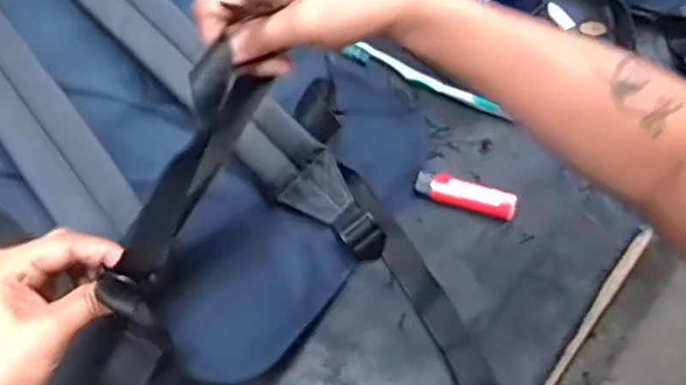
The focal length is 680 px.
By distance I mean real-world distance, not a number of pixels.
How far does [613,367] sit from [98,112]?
1.169 metres

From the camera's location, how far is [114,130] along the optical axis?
52.4 centimetres

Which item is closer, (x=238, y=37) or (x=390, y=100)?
(x=238, y=37)

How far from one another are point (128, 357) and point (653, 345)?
1.204 m

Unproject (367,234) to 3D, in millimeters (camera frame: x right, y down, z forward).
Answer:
(18, 33, 532)

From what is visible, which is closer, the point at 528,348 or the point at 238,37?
the point at 238,37

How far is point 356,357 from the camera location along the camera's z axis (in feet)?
1.701

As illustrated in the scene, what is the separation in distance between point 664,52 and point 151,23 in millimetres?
464

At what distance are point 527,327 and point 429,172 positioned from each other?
145 millimetres

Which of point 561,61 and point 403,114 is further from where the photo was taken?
point 403,114

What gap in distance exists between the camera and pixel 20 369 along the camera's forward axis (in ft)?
1.103

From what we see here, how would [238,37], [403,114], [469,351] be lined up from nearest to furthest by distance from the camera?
1. [238,37]
2. [469,351]
3. [403,114]

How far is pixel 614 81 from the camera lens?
386 millimetres

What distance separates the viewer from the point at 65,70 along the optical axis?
54.6 cm

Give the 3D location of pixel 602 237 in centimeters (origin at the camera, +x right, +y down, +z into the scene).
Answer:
(20.7, 3.6, 56.7)

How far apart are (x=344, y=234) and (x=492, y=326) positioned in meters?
0.132

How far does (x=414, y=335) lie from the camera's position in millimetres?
527

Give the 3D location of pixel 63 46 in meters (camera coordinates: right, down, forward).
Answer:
(-0.236, -0.124, 0.548)

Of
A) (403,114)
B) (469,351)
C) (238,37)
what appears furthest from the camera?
(403,114)

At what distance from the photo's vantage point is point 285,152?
540 millimetres

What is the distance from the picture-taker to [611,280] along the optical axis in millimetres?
556

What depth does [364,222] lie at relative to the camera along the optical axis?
533 mm

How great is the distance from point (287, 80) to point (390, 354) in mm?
254
